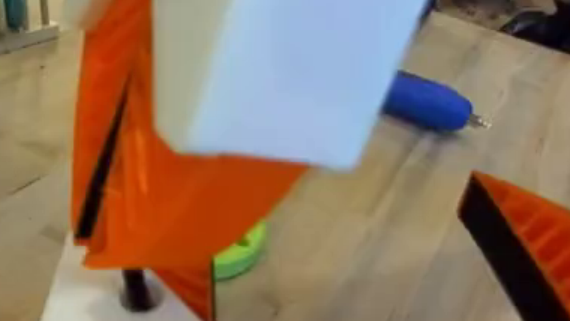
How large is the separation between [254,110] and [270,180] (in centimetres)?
2.1

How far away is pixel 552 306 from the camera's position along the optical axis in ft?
0.346

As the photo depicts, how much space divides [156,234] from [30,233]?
0.944ft

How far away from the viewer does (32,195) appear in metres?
0.390

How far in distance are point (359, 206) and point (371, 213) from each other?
0.47 inches

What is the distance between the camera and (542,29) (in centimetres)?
173.5

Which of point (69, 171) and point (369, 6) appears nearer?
point (369, 6)

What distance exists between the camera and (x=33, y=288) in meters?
0.325

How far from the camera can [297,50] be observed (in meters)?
0.089

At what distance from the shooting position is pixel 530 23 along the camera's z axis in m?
1.652

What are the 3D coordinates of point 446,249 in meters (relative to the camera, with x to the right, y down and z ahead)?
(0.125, 0.070, 0.449)

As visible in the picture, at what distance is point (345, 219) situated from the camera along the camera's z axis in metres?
0.451

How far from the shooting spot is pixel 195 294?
0.127 meters

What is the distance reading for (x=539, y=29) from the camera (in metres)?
1.706

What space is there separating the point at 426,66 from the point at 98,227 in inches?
26.22

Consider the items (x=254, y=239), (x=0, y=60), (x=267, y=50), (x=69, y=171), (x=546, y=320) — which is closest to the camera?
(x=267, y=50)

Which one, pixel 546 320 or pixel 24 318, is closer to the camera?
pixel 546 320

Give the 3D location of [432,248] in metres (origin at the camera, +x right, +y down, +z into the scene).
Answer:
(0.114, 0.069, 0.446)

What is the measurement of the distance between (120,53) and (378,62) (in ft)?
0.257

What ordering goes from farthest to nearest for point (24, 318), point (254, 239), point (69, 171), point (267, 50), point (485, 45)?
point (485, 45) > point (69, 171) > point (254, 239) > point (24, 318) > point (267, 50)

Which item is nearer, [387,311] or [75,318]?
[75,318]

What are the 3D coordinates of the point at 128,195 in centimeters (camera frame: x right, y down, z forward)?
(-3.6, 0.8, 12.3)
